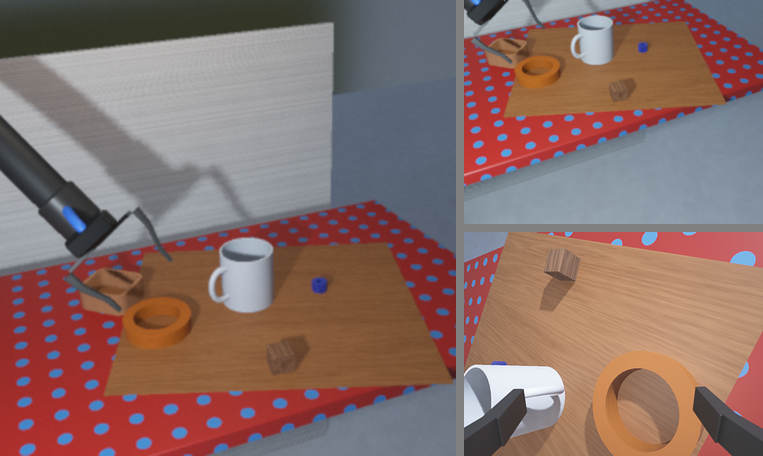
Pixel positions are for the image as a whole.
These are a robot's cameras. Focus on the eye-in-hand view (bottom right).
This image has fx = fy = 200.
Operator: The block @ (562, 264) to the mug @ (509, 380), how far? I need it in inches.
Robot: 6.3 in
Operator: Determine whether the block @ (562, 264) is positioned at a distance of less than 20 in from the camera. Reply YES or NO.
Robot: YES
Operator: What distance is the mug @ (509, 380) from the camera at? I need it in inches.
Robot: 8.5 in
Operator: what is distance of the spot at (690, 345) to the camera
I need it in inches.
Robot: 7.4 in
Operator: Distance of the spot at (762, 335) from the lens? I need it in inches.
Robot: 6.3 in
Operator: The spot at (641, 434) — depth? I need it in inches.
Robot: 8.0 in
